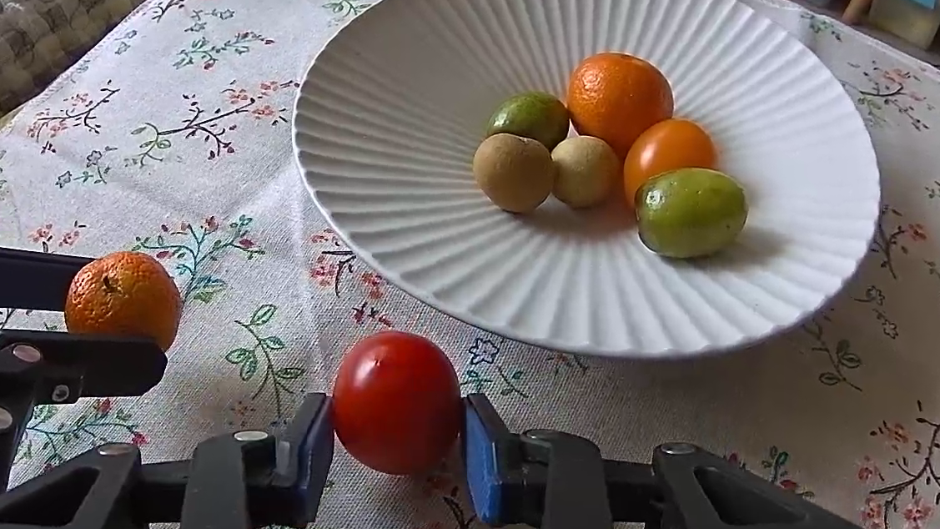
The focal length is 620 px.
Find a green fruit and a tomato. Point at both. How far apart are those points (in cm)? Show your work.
Green fruit: pixel (690, 211), depth: about 16.4 cm
Tomato: pixel (398, 410), depth: about 13.0 cm
Offset across the image: about 9.6 cm
Depth offset = 16.4 - 13.0 = 3.4 cm
Total distance = sqrt(offset across the image^2 + depth offset^2) = sqrt(9.6^2 + 3.4^2) = 10.2 cm
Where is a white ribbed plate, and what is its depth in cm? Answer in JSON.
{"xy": [393, 109], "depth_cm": 22.8}
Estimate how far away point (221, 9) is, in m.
0.334
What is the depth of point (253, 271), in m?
0.217
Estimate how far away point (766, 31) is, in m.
0.217
